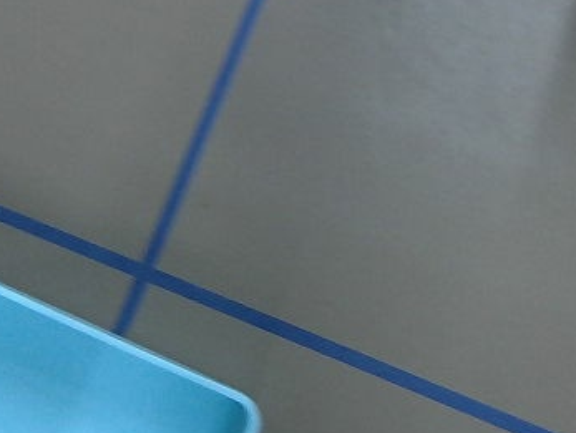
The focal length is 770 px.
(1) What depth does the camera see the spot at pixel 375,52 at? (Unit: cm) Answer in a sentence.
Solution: I'd estimate 51.3 centimetres.
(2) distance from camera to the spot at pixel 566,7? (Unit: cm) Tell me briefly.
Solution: Close to 51.0 centimetres.
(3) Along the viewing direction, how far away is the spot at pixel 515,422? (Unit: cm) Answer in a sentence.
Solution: The spot at pixel 515,422 sits about 47.5 centimetres away.
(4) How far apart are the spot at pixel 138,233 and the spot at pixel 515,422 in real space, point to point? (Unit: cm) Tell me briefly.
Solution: Roughly 26.5 centimetres.
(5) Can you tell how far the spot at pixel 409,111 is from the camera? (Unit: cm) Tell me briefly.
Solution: Roughly 50.6 centimetres.
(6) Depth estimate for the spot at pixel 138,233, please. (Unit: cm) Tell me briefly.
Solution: About 50.1 centimetres.
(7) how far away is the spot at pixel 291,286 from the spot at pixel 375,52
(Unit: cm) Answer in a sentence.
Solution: I get 16.7 centimetres.
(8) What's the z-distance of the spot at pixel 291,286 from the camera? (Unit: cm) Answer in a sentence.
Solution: It's roughly 49.3 centimetres from the lens.
